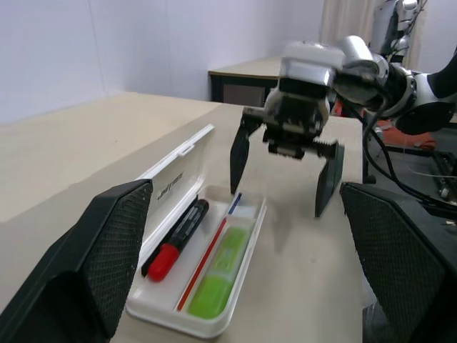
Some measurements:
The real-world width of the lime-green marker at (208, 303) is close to 2.5 centimeters.
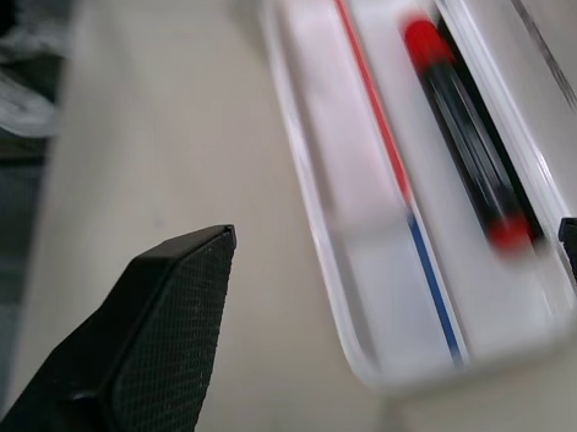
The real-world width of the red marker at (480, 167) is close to 1.7 centimeters.
